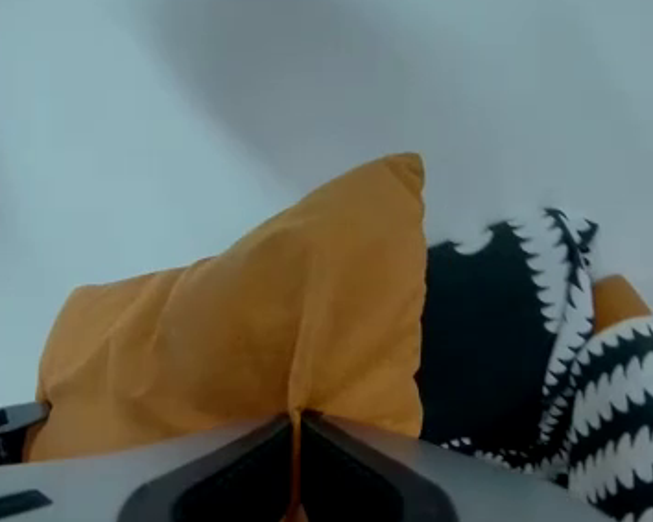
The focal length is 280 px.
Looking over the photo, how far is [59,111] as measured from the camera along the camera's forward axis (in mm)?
545

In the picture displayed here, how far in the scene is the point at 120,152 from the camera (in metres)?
0.562

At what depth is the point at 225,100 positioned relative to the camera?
1.375 feet

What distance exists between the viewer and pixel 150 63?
41.2 centimetres

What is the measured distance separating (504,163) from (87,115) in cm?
90.3

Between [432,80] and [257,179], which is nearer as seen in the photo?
[432,80]

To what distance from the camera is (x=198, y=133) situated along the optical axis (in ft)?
1.549

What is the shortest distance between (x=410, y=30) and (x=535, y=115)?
188 mm

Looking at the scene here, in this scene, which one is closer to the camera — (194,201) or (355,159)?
(355,159)

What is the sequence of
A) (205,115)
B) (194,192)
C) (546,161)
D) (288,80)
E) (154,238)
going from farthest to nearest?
(154,238)
(194,192)
(205,115)
(288,80)
(546,161)

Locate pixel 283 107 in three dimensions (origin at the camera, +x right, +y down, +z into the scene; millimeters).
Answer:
(-64, -238, 399)

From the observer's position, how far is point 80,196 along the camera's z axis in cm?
72.7

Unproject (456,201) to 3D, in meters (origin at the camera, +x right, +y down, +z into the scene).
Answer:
(0.189, -0.086, 0.387)

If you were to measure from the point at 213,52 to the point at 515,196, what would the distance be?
51.1 centimetres

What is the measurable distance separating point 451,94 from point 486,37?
0.085 metres

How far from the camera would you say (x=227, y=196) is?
1.742 feet

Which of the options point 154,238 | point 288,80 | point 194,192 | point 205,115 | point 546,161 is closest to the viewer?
point 546,161

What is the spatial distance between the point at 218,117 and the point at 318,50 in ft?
0.690

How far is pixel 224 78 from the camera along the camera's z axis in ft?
1.302

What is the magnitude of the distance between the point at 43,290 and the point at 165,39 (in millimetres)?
1767

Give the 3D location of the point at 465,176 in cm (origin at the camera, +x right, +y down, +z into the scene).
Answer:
(19.4, -11.8, 36.4)

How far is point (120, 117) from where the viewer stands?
50.2 cm
